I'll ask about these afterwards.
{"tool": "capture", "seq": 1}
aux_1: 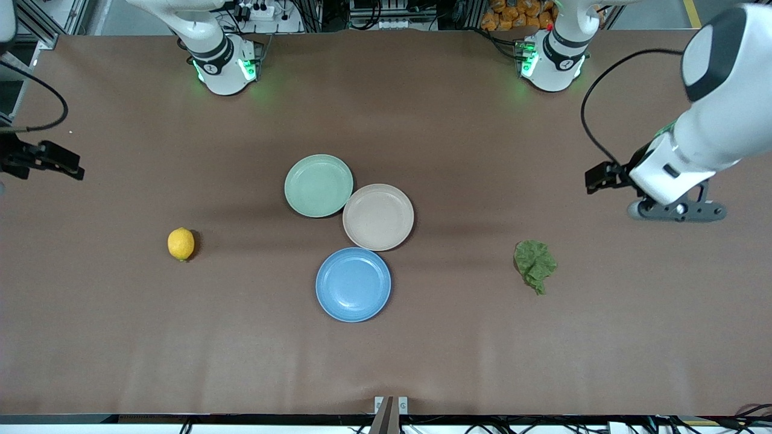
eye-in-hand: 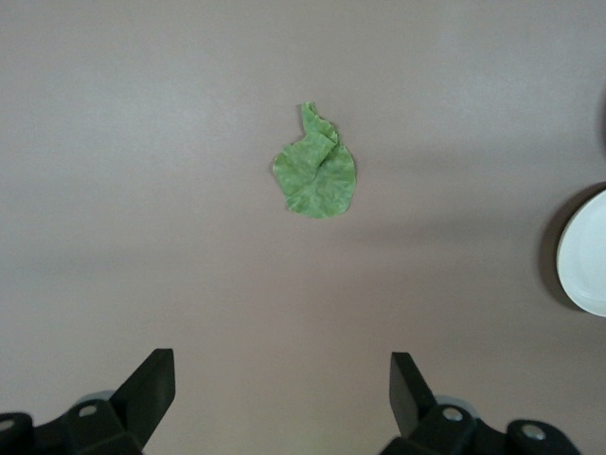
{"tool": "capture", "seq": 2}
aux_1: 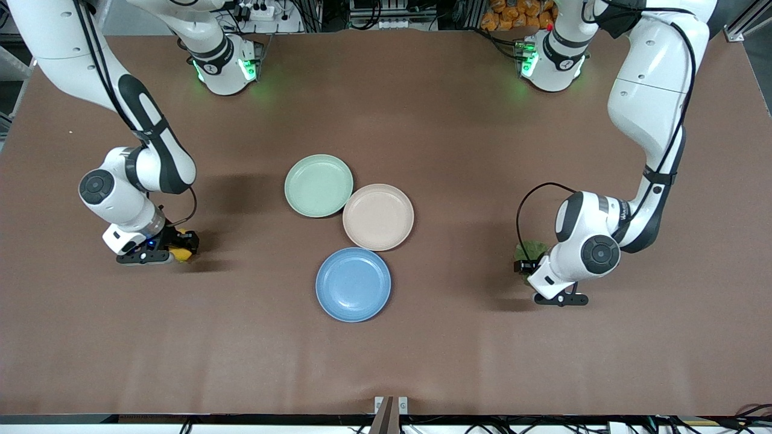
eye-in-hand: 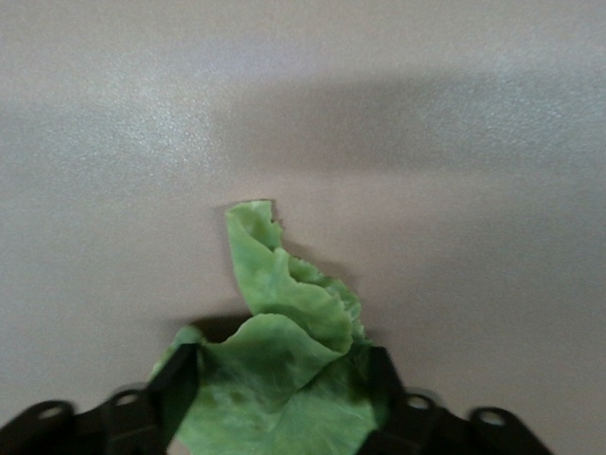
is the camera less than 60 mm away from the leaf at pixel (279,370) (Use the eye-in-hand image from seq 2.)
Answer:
No.
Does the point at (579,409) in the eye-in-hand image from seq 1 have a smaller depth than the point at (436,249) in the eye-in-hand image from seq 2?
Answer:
No.
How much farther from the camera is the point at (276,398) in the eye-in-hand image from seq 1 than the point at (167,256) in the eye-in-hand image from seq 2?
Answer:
438 mm.
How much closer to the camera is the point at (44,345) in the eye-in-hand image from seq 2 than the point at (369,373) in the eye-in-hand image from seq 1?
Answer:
415 mm.
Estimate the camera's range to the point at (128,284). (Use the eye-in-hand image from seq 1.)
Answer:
534 mm.
